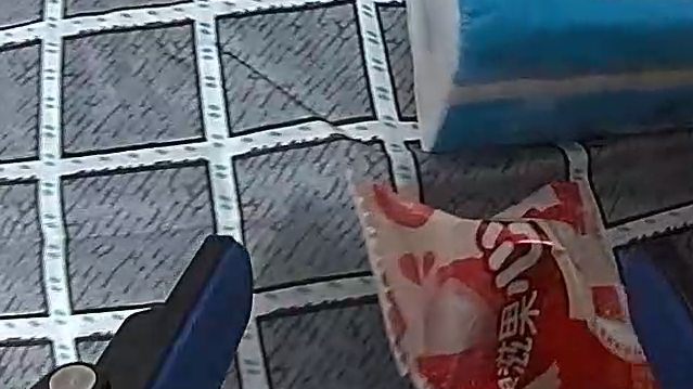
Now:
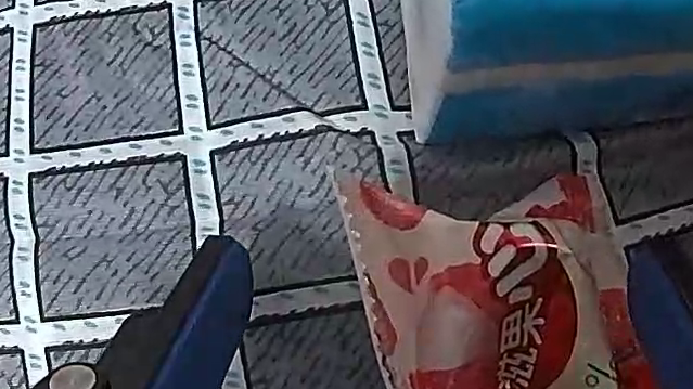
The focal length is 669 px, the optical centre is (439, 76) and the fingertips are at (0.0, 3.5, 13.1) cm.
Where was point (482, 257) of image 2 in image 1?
[483, 252]
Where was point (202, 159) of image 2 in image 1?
[223, 164]
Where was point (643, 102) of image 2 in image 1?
[633, 114]
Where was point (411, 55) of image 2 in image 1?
[418, 71]
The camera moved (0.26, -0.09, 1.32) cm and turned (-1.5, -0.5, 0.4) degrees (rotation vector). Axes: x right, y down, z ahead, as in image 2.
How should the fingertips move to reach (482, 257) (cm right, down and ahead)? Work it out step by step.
Match in image 1: (483, 252)
Lens distortion: small
Without the rotation = (483, 252) rotated by (1.5, 0.5, -0.4) degrees = (490, 233)
Disparity in y = 233 - 257 = -24 px
Pixels from centre = 233 - 76 = 157 px
Depth = (focal length · move down - pixels from centre · move ahead) / disparity = (669 · (-0.09) - 157 · 1.32) / (-24) = (-60.21 - 207.24) / (-24) = -267.45 / (-24) = 11.1 cm
Right of the camera = (x - centre x) · depth / focal length = (482 - 439) · 11.1 / 669 = 0.7 cm
Down from the camera = (y - centre y) · depth / focal length = (257 - 76) · 11.1 / 669 = 3.0 cm
From the fingertips = (right, down, depth) - fingertips = (0.7, 3.0, 11.1) - (0.0, 3.5, 13.1) = (0.7, -0.5, -2.0) cm
Would closing now pinch that exact spot? yes
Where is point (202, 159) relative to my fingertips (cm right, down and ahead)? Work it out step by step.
Match in image 1: (223, 164)
Lens distortion: too large to triangulate
Estimated depth ≈ 13.7 cm
Right of the camera ≈ -5.1 cm
Down from the camera ≈ 1.8 cm
From the fingertips = (right, down, depth) - fingertips = (-5.1, 1.8, 13.7) - (0.0, 3.5, 13.1) = (-5.1, -1.7, 0.6) cm
Would closing now pinch that exact spot? no
